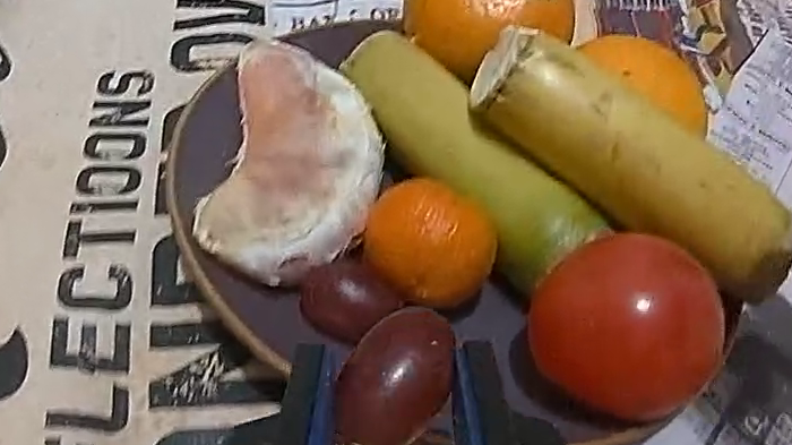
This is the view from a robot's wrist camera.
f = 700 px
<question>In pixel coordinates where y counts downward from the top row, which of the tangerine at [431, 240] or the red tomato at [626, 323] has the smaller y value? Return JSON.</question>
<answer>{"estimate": "the tangerine"}</answer>
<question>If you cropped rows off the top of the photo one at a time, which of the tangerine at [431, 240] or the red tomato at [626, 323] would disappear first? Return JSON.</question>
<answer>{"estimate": "the tangerine"}</answer>
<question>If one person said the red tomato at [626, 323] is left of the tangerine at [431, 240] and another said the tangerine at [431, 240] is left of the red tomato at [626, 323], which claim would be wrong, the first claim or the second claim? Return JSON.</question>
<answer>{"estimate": "the first claim"}</answer>
